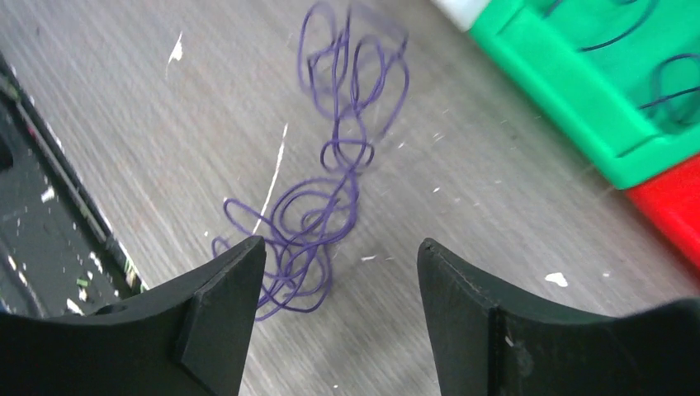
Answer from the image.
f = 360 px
- distance from camera to the point at (270, 124)? Use m. Return JSON.
- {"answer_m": 0.229}
- The point at (499, 333) or the point at (56, 216): which one is farther away from the camera? Return JSON.
- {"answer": "point at (56, 216)"}
- Need to know the nearer one: the point at (281, 367) or the point at (116, 156). Return JSON.
- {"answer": "point at (281, 367)"}
- If I'm looking through this camera, how far away is the point at (25, 124)? Use m. Return JSON.
- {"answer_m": 0.240}
- how far away is the point at (21, 130) from the camera in this shot
Use m. Return JSON.
- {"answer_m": 0.238}
- Distance of the point at (270, 124) relative to the point at (499, 333)? Use m. Return JSON.
- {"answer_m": 0.193}
